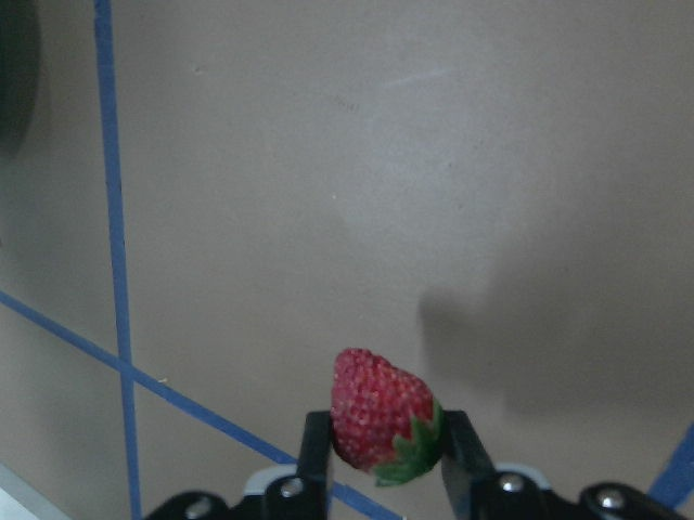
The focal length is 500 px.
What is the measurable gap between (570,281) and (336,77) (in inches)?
3.61

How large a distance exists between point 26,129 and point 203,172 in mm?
109

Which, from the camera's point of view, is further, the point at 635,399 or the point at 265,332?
the point at 265,332

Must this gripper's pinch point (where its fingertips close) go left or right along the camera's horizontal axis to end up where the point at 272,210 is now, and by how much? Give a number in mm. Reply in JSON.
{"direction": "left", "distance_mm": 40}

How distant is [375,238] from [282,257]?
0.134 ft

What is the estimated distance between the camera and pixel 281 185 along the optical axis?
0.178 m

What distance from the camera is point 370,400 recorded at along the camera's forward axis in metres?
0.142

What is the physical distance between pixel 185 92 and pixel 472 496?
0.161m

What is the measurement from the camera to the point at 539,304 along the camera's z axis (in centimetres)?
14.9

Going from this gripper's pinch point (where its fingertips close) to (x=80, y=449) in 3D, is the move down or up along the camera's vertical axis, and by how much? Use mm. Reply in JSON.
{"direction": "down", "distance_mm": 66}

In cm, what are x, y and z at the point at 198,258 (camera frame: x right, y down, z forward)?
(-6.3, -0.1, 21.2)

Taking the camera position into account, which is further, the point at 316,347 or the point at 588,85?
the point at 316,347

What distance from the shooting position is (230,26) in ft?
0.543

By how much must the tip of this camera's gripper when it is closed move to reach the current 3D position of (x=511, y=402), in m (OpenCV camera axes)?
(0.041, -0.011, 0.005)

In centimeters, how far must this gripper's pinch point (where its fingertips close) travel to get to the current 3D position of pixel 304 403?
6.1

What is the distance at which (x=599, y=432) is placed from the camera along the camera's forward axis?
15.4cm

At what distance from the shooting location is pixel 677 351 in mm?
136

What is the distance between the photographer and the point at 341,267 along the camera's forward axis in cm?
17.9

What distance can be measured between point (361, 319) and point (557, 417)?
0.235 feet

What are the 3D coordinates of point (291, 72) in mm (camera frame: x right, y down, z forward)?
(-18, -61, 161)

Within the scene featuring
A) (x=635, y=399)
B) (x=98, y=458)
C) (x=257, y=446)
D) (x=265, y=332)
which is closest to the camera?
(x=635, y=399)

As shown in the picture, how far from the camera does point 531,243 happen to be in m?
0.144

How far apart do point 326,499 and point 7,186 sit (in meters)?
0.244

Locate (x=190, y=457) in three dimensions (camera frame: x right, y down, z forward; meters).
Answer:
(-0.085, 0.105, 0.270)

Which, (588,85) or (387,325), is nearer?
(588,85)

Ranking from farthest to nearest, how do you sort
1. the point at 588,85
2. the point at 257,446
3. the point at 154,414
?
the point at 154,414, the point at 257,446, the point at 588,85

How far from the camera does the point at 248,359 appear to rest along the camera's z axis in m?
0.220
